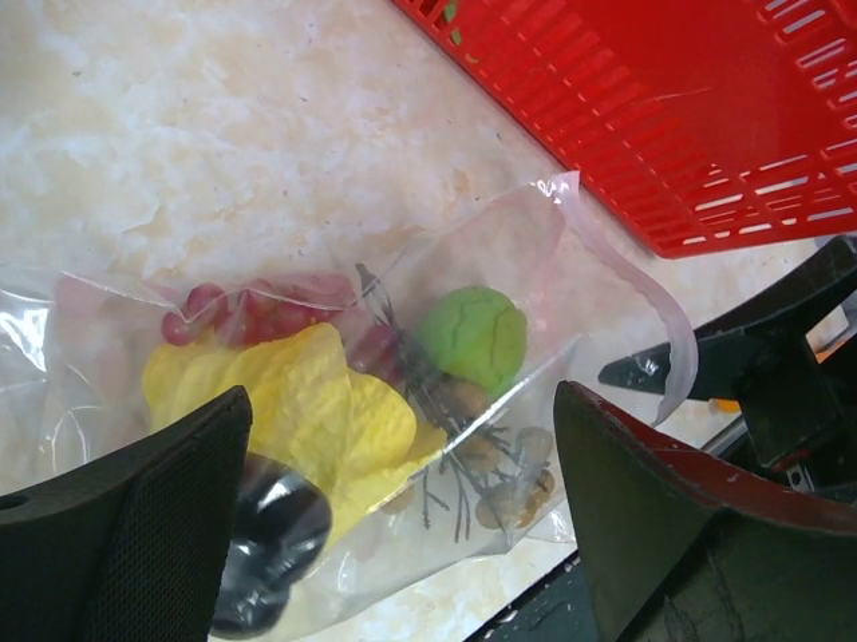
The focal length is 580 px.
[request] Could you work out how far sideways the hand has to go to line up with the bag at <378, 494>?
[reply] Probably 0.012 meters left.
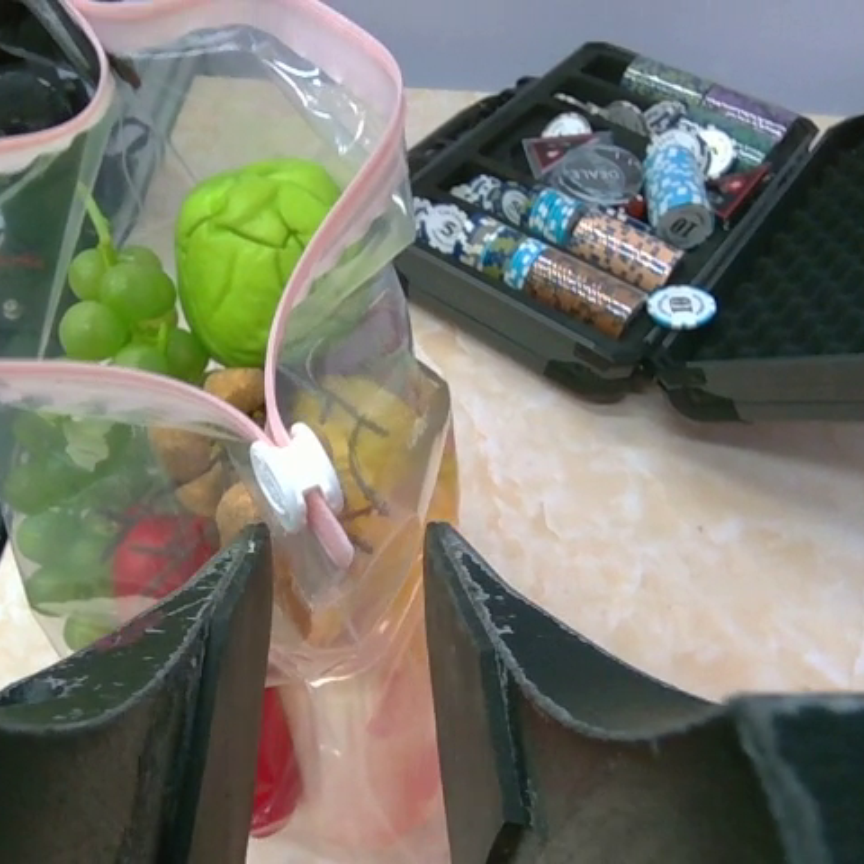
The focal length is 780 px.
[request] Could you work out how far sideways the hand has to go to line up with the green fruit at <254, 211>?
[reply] Probably 0.029 meters left.
